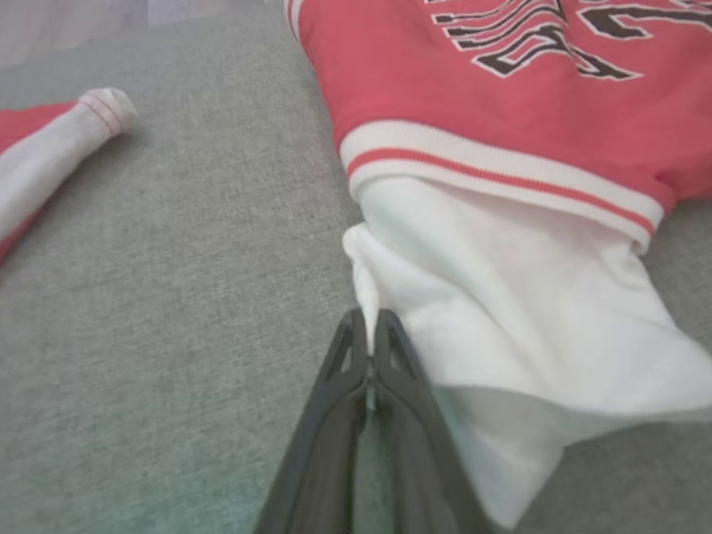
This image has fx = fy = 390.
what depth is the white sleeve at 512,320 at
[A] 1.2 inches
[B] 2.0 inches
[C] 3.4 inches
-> C
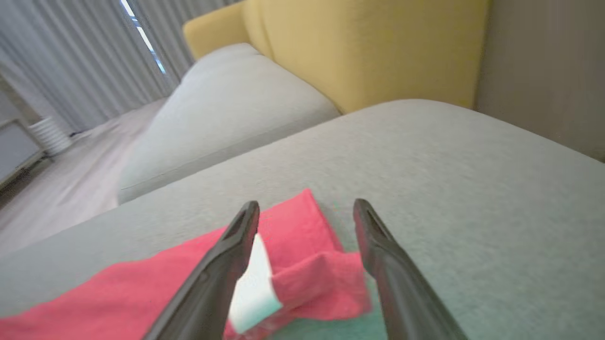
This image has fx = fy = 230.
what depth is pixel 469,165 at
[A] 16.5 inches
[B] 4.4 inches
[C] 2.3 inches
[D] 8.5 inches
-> D
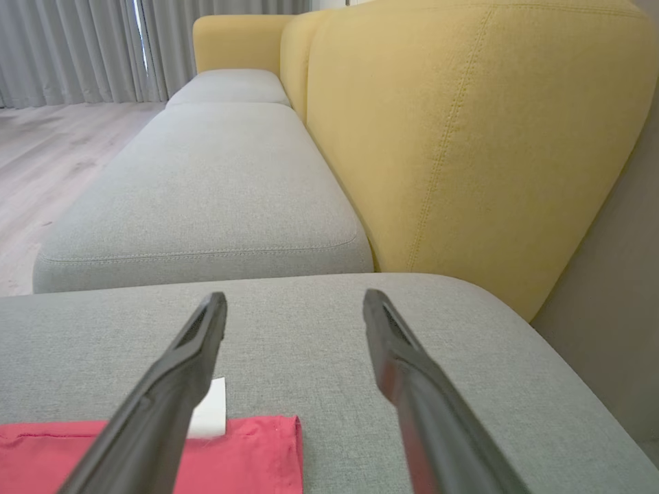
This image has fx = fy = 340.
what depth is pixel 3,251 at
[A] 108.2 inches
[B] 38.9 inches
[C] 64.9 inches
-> B
